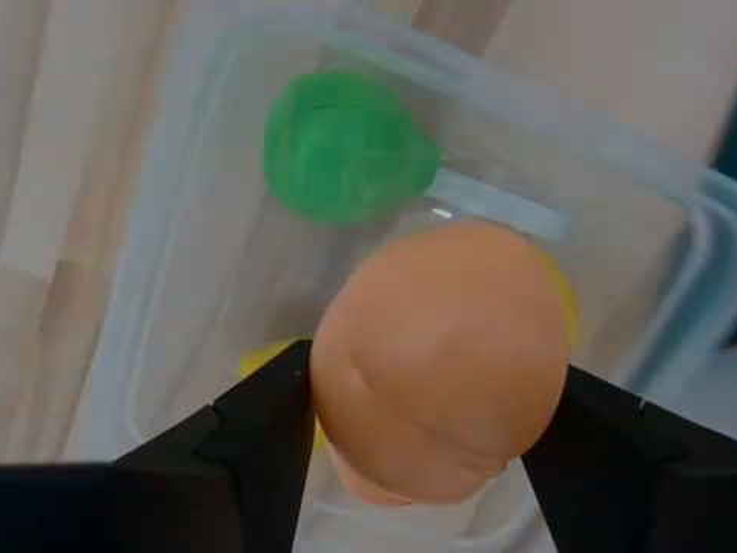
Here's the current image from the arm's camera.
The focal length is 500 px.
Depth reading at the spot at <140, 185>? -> About 19.3 cm.
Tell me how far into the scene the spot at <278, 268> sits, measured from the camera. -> About 20.8 cm.
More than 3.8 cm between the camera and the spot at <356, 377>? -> Yes.
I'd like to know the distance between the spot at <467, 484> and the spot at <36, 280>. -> Approximately 20.1 cm.
